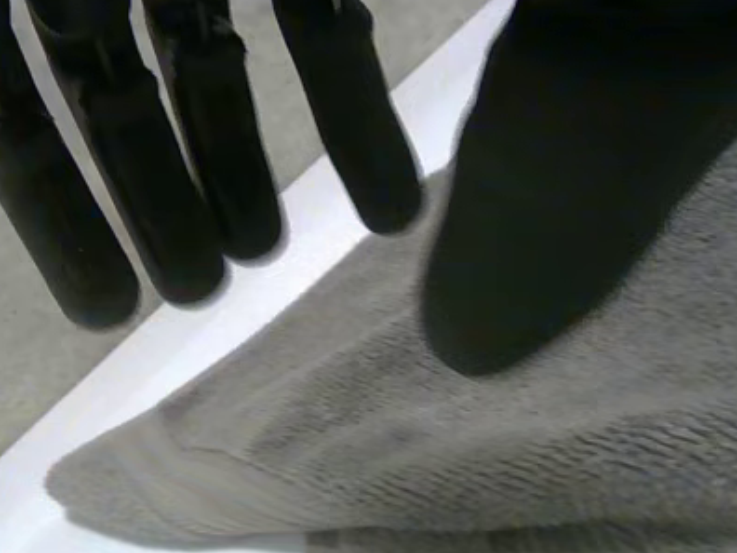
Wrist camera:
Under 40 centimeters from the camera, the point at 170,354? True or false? False.
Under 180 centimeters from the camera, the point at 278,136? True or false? True.
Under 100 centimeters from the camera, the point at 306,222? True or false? True.
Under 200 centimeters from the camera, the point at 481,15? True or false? True.
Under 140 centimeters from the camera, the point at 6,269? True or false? True.
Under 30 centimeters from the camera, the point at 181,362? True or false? False.
